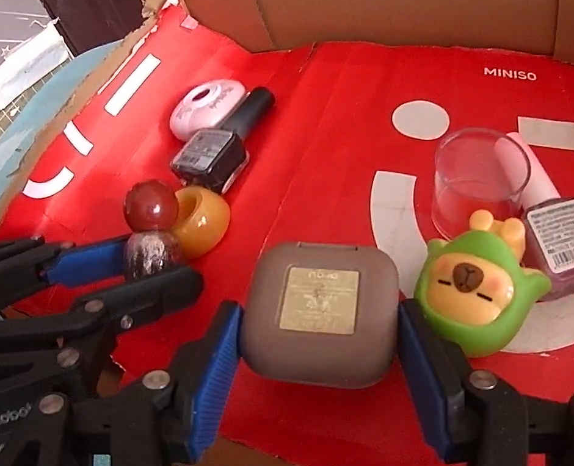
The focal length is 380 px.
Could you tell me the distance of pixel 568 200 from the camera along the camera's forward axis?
117 mm

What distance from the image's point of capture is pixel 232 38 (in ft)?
0.92

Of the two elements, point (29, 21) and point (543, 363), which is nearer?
point (543, 363)

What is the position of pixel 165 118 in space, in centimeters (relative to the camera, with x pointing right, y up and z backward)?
(-8.6, 7.9, -24.3)

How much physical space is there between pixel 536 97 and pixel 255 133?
17.2cm

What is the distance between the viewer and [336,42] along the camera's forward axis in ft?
0.81

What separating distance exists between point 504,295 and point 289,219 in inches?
4.16

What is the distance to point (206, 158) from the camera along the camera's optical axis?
192 millimetres

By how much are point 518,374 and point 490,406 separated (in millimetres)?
65

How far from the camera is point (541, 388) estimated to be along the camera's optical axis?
10.5 cm

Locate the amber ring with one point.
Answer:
(201,221)

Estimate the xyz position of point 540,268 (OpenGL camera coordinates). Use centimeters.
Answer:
(9.1, -1.4, -11.3)

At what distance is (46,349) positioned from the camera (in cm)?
10.0

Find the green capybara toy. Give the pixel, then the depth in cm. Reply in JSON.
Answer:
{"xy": [476, 297], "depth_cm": 10.0}

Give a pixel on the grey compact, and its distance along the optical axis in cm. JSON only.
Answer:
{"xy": [320, 313], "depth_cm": 10.9}

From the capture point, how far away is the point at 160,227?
6.68 inches

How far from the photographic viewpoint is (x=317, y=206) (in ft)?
0.58

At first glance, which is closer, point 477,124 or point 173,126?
point 477,124

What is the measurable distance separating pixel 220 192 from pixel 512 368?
0.16 metres

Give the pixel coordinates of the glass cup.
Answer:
(479, 182)

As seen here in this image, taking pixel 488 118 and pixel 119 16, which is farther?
pixel 119 16
